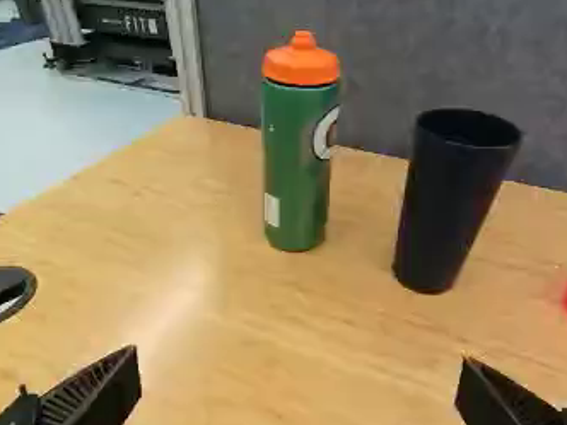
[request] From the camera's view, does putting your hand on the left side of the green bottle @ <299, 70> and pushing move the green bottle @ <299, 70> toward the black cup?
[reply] yes
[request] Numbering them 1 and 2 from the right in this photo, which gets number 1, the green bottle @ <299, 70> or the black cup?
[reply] the black cup
